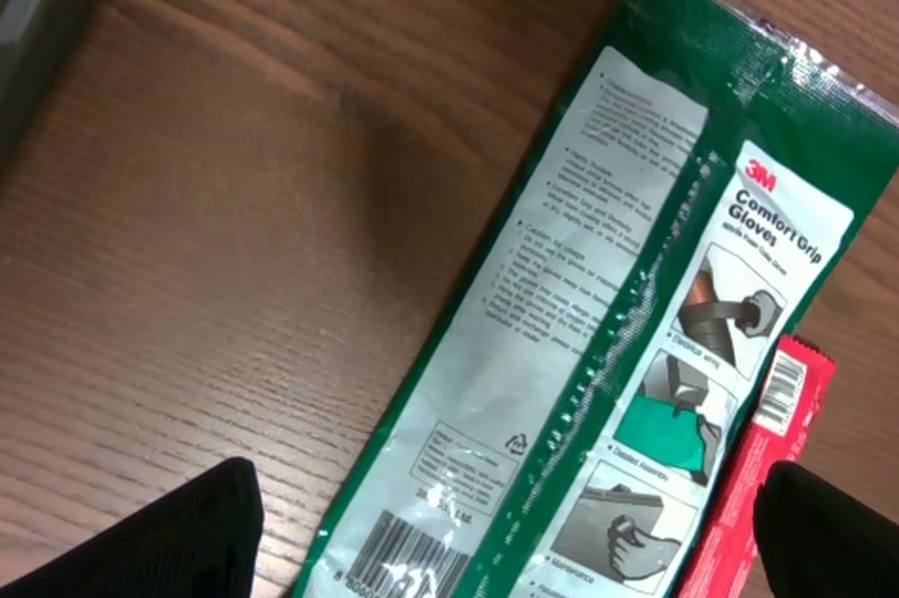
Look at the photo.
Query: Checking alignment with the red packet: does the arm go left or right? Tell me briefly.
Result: Right for the red packet.
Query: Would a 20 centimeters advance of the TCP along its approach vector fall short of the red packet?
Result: no
